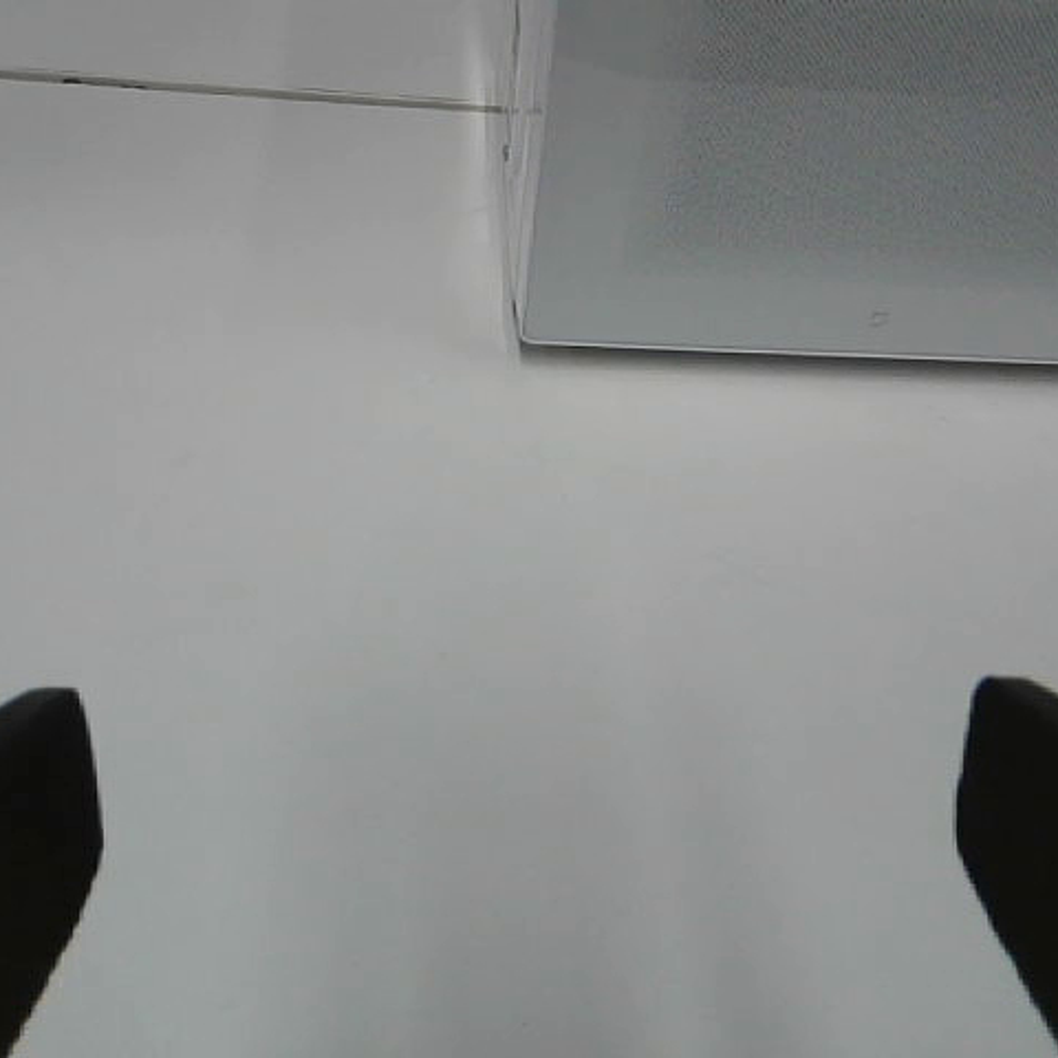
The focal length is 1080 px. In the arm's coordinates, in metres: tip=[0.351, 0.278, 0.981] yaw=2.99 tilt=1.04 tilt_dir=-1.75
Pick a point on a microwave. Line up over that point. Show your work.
Microwave: pixel (812, 177)
Where the gripper would land: below the picture
Gap right in the picture ≈ 0.128 m
Gap up in the picture ≈ 0.334 m
Picture right, in the arm's axes = (cos(yaw), sin(yaw)) = (cos(2.99), sin(2.99)) = (-0.989, 0.151)
Picture up, in the arm's axes = (-sin(yaw), cos(yaw)) = (-0.151, -0.989)
Move = gap right * picture right + gap up * picture up = 0.128 * (-0.989, 0.151) + 0.334 * (-0.151, -0.989) = (-0.177, -0.311) m
New position = tip + move = (0.351, 0.278) + (-0.177, -0.311) = (0.174, -0.033) m
Distance to move = sqrt((-0.177)^2 + (-0.311)^2) = 0.358 m
Lined up before moving (within 0.02 m)? 0.358 >= 0.02, so no
